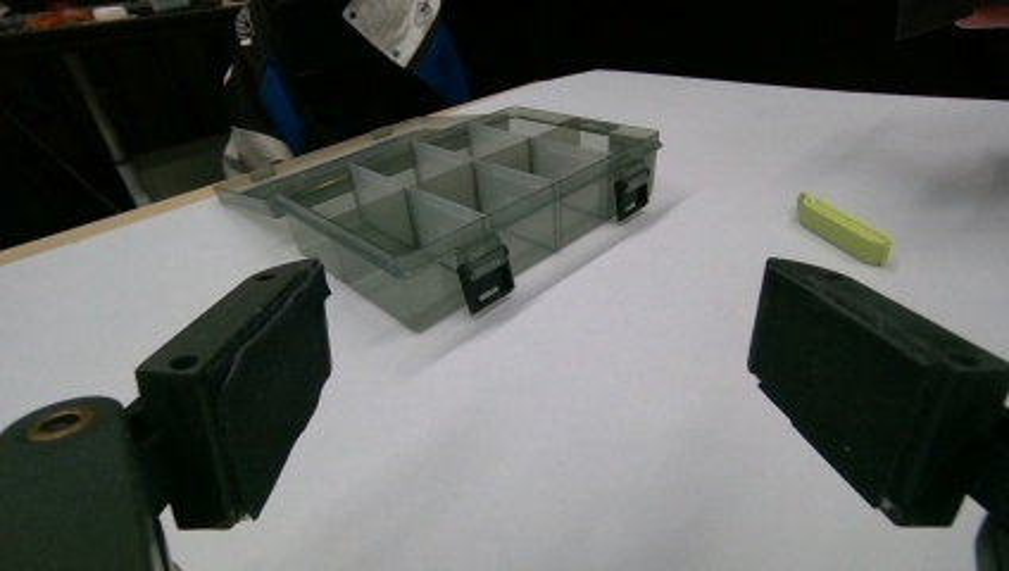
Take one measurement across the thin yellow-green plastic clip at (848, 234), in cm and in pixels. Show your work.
Actual span ≈ 5.3 cm
Endpoints: (798, 207), (886, 255)
Apparent span = √((886 − 798)² + (255 − 207)²) = 100 px
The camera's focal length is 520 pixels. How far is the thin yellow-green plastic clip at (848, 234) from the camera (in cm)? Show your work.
Distance = focal length × actual span / apparent span = 520 × 5.3 / 100 = 27.6 cm
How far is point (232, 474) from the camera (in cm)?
6.6
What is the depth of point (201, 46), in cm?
139.7
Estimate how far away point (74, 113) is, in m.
1.289
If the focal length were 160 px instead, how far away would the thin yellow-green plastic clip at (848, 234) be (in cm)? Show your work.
Distance = focal length × actual span / apparent span = 160 × 5.3 / 100 = 8.5 cm
